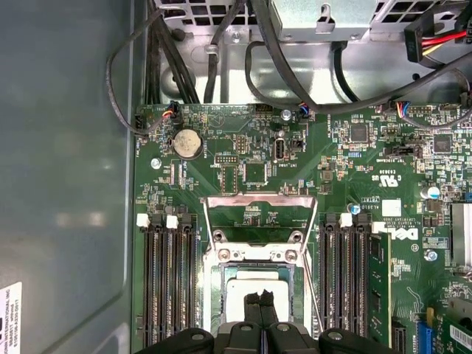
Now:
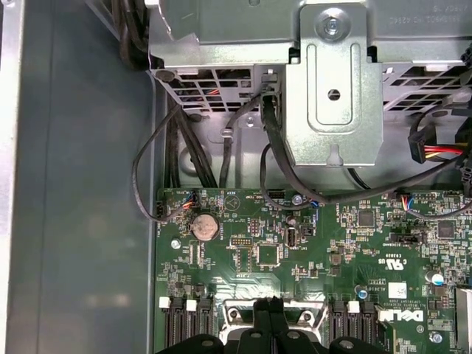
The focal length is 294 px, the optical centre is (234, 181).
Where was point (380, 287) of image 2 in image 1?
[373, 205]
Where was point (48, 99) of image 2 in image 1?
out of view
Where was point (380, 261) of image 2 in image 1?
[373, 178]
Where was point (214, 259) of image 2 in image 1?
[198, 179]
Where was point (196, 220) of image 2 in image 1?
[178, 136]
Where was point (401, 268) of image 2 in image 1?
[395, 184]
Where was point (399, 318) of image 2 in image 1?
[393, 238]
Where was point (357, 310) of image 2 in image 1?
[349, 224]
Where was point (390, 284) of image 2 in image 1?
[384, 201]
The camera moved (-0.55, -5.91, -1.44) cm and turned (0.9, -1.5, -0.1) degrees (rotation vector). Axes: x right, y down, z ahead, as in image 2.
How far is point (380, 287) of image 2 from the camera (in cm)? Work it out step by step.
In image 1: (373, 205)
Lens distortion: small
With the camera's turn undone = (373, 205) rotated by (-0.9, 1.5, 0.1) degrees = (383, 210)
Disparity in y = 210 - 287 = -77 px
Pixels from centre = 210 - 181 = 29 px
Depth = (focal length * move down - pixels from centre * move ahead) / disparity = (294 * (-5.91) - 29 * (-1.44)) / (-77) = (-1737.54 - (-41.76)) / (-77) = -1695.78 / (-77) = 22.0 cm
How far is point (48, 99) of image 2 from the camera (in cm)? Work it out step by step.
In image 1: out of view, so can't triangulate
Depth: about 11.7 cm
